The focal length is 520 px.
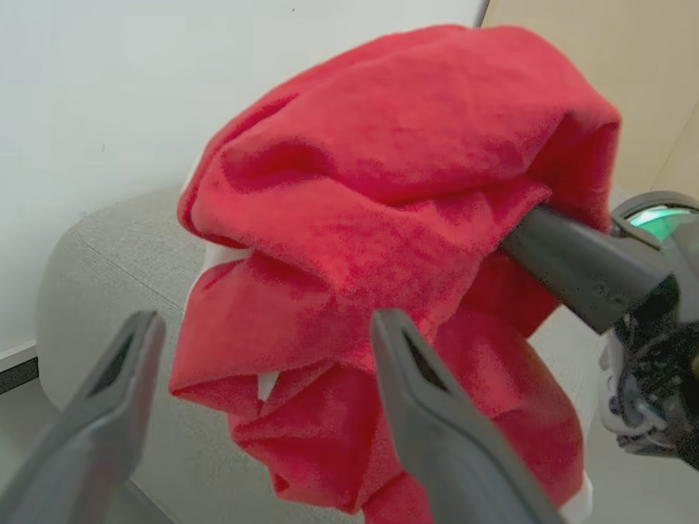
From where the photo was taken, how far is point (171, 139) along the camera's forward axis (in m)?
0.79

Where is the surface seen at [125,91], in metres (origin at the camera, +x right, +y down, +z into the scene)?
(-0.306, -0.238, 0.677)

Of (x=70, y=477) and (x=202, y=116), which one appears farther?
(x=202, y=116)

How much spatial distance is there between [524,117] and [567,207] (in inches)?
1.92

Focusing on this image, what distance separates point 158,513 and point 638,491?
0.88 meters

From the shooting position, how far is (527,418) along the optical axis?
0.592ft

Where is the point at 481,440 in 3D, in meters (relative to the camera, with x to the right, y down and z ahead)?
(0.018, 0.025, 0.076)

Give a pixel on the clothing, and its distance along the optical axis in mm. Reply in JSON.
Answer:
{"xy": [380, 178], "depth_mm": 130}

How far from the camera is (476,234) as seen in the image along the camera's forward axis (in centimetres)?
13.7

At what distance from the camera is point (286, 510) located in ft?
1.33

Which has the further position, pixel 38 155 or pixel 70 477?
pixel 38 155

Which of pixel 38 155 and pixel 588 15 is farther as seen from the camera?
pixel 588 15

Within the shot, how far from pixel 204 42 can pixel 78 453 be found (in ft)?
2.64

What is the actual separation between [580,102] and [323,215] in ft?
0.23

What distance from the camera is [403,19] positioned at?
126.3 cm

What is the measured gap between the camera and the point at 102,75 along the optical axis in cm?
63.6

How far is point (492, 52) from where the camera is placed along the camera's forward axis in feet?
0.46

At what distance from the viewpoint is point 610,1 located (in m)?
1.32
